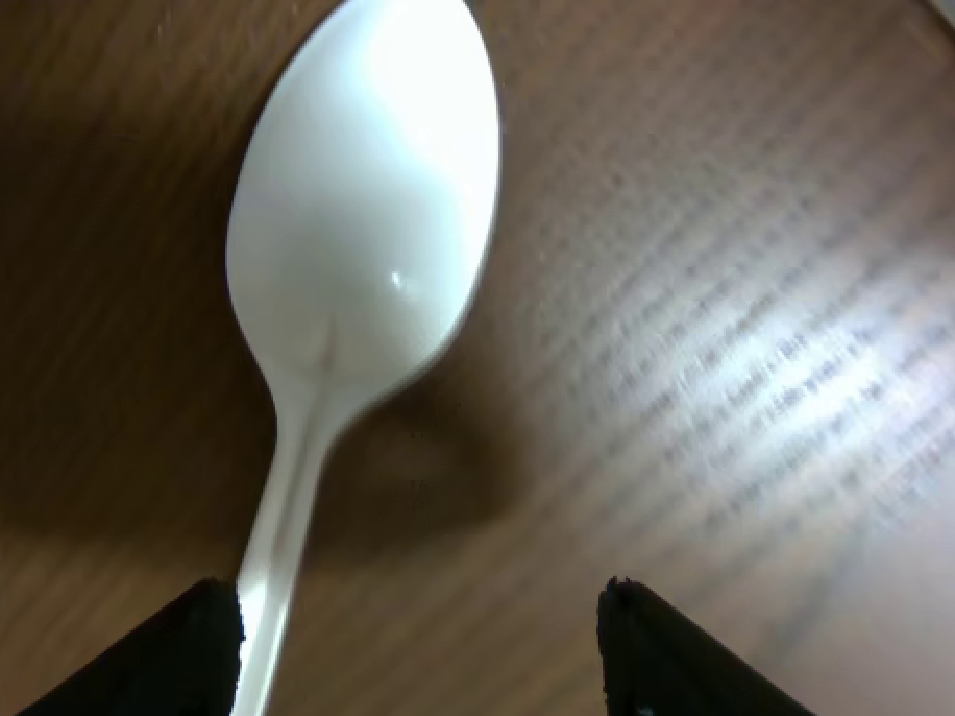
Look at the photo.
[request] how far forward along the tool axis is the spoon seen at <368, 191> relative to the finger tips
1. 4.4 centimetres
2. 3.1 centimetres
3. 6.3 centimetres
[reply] 2
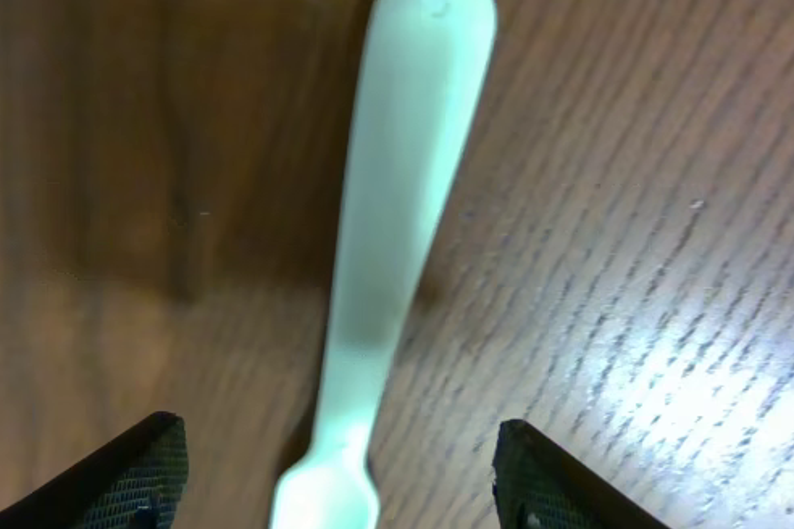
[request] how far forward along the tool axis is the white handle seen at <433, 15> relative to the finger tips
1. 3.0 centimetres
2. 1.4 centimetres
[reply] 1
